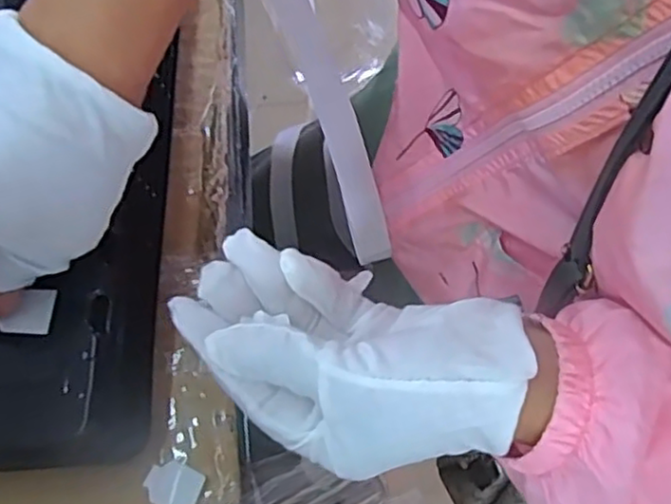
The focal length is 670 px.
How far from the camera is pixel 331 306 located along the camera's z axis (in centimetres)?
27.0

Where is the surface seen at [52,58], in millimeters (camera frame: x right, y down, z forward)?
(-89, -62, 230)

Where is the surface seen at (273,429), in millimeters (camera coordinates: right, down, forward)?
(-23, 68, 258)

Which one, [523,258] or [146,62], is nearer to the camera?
[146,62]

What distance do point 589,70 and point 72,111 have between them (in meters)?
0.179

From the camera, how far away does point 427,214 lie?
39.7cm

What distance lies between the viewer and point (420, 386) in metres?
0.226

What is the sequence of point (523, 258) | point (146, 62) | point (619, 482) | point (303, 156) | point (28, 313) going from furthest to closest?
point (303, 156) > point (523, 258) > point (28, 313) > point (146, 62) > point (619, 482)

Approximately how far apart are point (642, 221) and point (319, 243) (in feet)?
1.456

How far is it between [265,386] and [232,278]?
0.044 m

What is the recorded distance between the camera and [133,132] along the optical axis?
0.247 meters

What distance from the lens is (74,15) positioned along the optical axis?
23.4 centimetres

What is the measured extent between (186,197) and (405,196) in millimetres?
133

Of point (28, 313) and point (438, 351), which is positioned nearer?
point (438, 351)

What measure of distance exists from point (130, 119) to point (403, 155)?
0.185 meters

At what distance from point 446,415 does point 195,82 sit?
0.719 ft

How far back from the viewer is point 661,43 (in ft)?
0.704

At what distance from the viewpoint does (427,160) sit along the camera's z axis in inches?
15.35

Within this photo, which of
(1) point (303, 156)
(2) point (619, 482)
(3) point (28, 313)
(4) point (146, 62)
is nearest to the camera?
(2) point (619, 482)

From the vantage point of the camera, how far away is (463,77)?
320 millimetres

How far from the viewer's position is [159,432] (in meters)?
0.294

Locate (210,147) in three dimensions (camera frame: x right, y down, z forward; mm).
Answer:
(-60, -50, 338)

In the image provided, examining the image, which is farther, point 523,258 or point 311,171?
point 311,171
